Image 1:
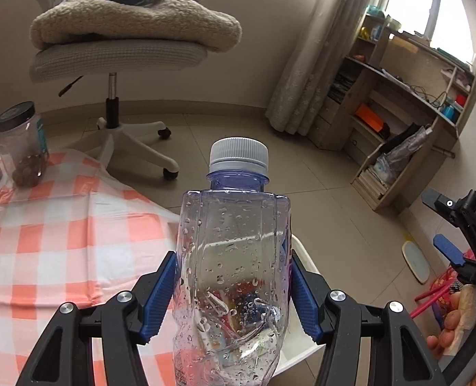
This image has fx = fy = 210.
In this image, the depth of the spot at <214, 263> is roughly 93 millimetres.
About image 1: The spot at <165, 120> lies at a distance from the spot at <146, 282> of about 1193 millimetres.
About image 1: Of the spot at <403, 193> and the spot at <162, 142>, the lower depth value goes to the spot at <162, 142>.
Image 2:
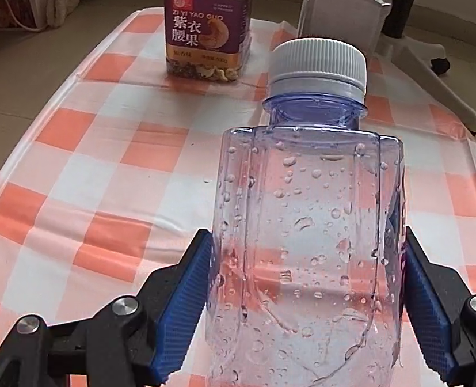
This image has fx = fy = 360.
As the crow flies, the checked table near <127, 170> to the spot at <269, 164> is 250 millimetres.
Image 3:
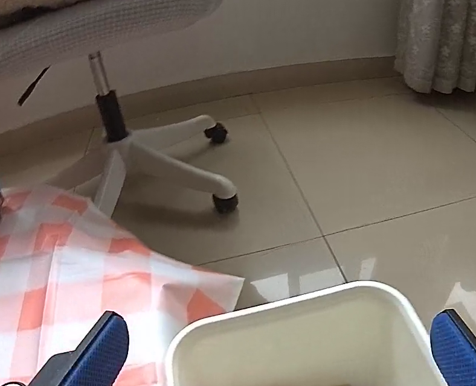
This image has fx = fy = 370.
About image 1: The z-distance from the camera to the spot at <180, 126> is 1102 millimetres.
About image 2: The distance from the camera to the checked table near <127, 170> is 324 millimetres.
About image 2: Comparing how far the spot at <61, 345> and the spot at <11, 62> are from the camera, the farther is the spot at <11, 62>.
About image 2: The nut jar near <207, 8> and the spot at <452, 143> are 315 millimetres apart.
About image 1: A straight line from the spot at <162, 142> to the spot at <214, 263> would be 967 millimetres long.
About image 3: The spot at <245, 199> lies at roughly 869 millimetres from the camera.
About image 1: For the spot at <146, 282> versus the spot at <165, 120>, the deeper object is the spot at <165, 120>.
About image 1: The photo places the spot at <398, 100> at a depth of 1037 millimetres.
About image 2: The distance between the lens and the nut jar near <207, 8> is 325 millimetres.
